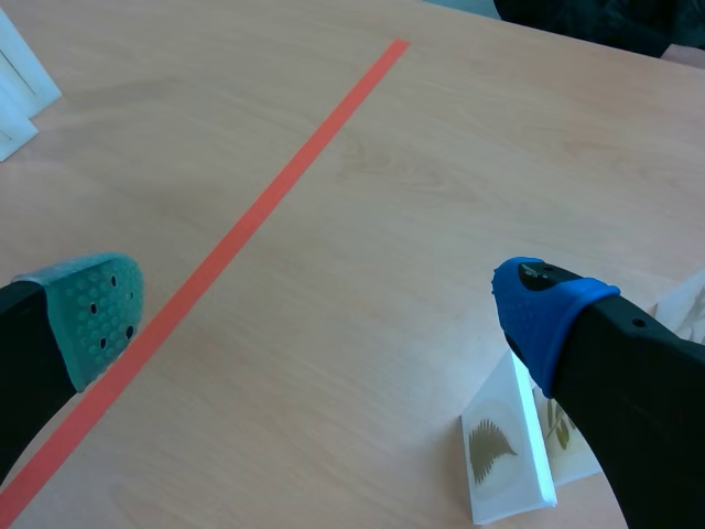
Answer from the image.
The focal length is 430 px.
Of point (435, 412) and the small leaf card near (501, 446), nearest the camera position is the small leaf card near (501, 446).
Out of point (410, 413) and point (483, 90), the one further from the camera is point (483, 90).
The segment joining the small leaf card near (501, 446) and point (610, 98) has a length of 0.425m.
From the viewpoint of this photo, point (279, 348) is 0.321m away.
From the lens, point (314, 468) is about 0.277m away.
